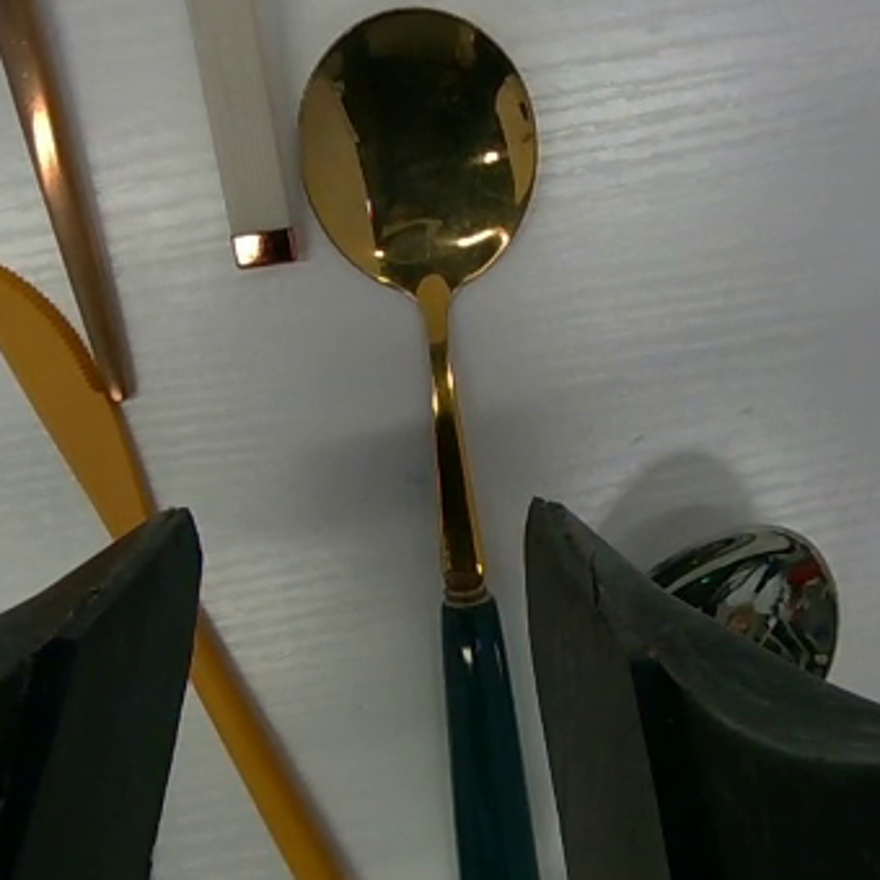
<question>For a viewer looking at a mirror reflection of this photo, which item sits on the left-hand side, the cream handle at (223,29) or the copper handle at (29,107)?</question>
<answer>the cream handle</answer>
<question>After mirroring the image top-to-bottom, is the copper handle at (29,107) on the right or left side?</question>
<answer>left</answer>
